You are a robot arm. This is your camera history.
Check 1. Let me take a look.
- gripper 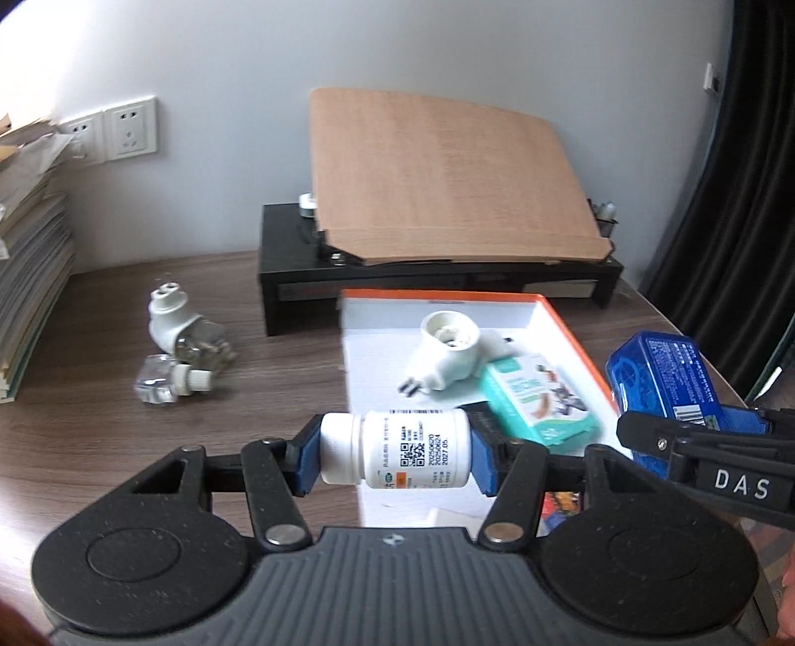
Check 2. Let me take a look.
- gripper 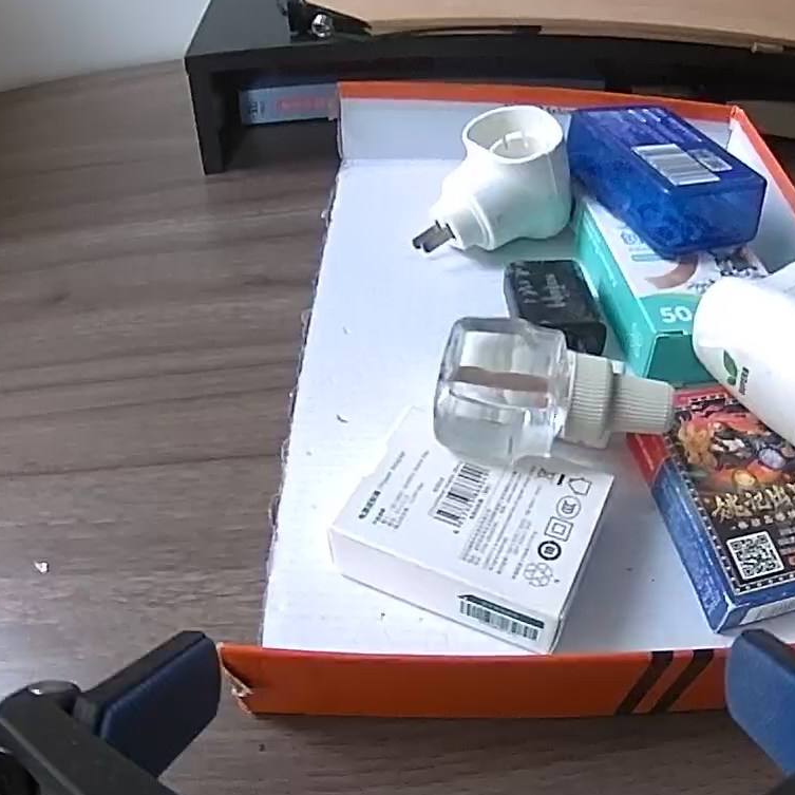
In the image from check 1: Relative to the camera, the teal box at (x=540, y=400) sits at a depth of 30.3 cm.
